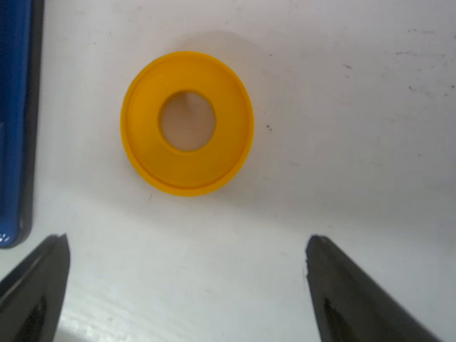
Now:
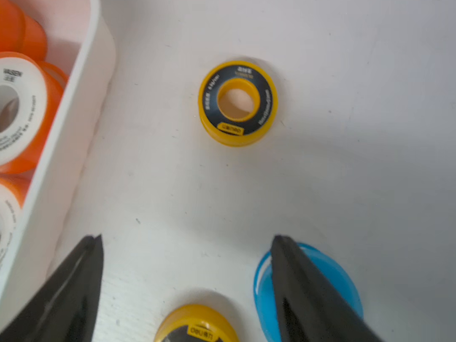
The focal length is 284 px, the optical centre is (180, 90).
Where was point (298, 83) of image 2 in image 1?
out of view
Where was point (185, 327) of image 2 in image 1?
out of view
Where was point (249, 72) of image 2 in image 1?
out of view
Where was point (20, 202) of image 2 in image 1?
out of view
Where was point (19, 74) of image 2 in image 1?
out of view
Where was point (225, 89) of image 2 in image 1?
out of view
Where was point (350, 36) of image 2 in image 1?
out of view
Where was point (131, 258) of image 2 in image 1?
out of view
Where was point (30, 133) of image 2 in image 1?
out of view
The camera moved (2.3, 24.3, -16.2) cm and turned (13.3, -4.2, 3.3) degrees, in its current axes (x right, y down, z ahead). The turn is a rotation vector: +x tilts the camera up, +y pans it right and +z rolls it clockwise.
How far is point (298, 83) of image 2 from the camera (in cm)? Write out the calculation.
Same point in image 1: out of view, so can't triangulate
Estimated depth: about 21.2 cm
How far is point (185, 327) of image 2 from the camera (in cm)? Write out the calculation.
Same point in image 1: out of view, so can't triangulate
Estimated depth: about 16.2 cm
